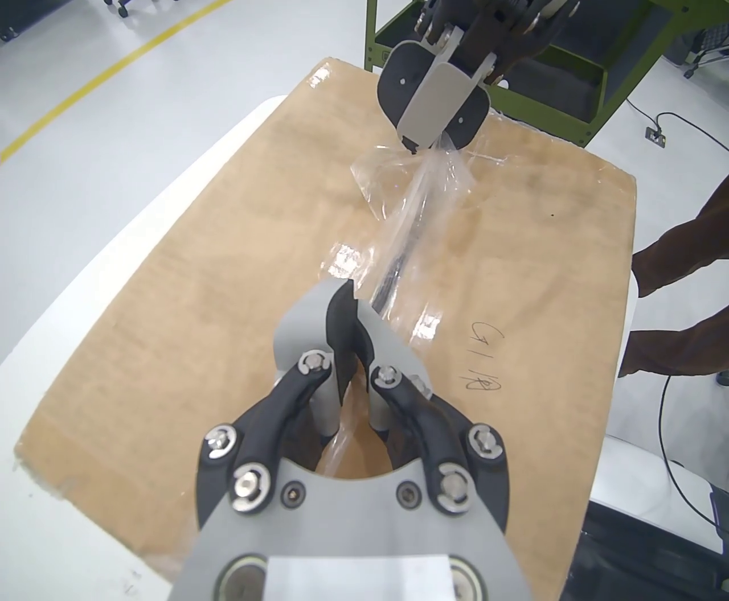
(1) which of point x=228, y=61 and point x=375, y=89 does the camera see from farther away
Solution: point x=228, y=61
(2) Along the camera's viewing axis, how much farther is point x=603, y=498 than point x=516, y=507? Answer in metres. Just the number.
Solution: 0.363
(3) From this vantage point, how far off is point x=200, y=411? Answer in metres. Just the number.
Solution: 0.118
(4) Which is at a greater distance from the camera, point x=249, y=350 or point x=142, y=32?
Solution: point x=142, y=32
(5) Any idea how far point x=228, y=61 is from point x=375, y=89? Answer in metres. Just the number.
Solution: 1.916
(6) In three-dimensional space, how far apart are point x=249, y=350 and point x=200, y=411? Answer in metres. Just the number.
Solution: 0.033
